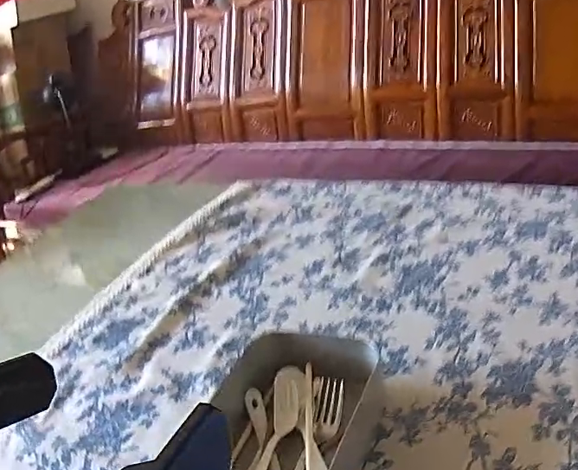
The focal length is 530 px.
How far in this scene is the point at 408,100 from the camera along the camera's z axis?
148.7cm

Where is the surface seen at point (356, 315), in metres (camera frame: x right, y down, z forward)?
(0.073, 0.087, 0.571)

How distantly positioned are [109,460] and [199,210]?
574mm

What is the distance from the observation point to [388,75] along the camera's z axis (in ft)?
4.922

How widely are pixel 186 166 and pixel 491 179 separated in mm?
929

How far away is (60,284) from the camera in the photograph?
80.3cm

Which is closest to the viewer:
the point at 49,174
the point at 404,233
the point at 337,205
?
the point at 404,233

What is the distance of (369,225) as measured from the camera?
0.767 meters

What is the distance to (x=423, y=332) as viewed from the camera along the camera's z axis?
521mm

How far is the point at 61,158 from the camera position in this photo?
76.41 inches

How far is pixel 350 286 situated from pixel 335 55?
3.700 ft

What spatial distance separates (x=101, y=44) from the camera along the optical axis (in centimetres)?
206.0

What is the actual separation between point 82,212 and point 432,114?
97.1 centimetres

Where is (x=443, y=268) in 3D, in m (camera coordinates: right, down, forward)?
(0.185, 0.041, 0.622)

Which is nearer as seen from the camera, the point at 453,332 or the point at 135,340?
the point at 453,332

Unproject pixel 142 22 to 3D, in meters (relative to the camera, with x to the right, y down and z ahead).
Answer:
(-0.619, -0.815, 1.934)

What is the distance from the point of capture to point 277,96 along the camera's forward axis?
1.701 m

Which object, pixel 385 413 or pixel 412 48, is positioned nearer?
pixel 385 413

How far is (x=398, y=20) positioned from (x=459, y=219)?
0.941 metres

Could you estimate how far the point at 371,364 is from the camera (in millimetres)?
442

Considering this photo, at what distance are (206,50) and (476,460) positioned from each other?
5.659 ft

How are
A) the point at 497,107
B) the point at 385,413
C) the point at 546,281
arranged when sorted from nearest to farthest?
1. the point at 385,413
2. the point at 546,281
3. the point at 497,107
